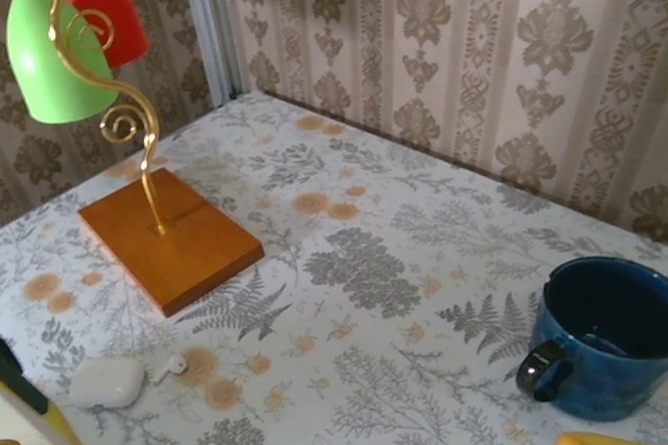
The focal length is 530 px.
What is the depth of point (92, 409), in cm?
43.8
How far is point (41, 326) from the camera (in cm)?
51.6
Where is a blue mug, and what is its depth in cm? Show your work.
Location: (608, 331)
Endpoints: (587, 418), (634, 263)
Apparent size = √((634 - 587)² + (418 - 263)²) = 162 px
Real size ≈ 11.4 cm
Distance from the camera = focal length · real size / apparent size = 530 · 11.4 / 162 = 37.3 cm
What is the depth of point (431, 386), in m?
0.41
